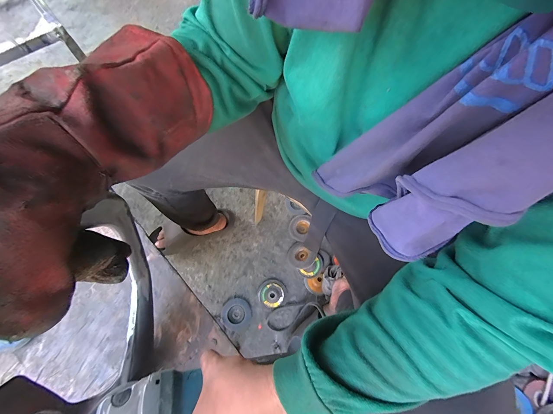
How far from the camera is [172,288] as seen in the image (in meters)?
0.425

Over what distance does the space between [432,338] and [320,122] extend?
0.729ft

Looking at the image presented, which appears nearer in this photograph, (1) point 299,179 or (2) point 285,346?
(1) point 299,179

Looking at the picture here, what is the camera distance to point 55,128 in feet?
0.493

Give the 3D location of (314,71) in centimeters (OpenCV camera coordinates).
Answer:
(3.6, -12.7, 23.3)

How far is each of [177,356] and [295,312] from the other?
49.2 centimetres

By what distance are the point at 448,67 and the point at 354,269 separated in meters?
0.255

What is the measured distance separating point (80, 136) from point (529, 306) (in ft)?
1.105

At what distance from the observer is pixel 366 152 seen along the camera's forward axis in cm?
22.4

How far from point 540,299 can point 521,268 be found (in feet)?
0.077

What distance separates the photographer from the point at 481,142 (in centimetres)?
13.4

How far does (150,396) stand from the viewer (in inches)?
10.12

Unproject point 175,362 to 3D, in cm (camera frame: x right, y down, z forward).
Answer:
(-15.7, 24.1, 38.5)

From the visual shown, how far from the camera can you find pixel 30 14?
4.200 ft

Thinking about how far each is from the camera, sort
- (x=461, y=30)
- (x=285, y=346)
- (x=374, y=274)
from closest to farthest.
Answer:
(x=461, y=30)
(x=374, y=274)
(x=285, y=346)

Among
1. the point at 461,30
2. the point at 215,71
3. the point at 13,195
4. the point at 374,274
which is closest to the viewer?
the point at 13,195

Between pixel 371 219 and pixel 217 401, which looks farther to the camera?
pixel 217 401

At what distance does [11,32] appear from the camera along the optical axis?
4.054 ft

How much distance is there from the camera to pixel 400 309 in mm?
238

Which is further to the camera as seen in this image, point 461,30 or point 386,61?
point 386,61

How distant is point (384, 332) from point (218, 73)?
309 millimetres

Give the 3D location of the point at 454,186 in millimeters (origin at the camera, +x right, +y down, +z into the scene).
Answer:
(98, -12, 138)

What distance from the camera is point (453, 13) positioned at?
0.504ft
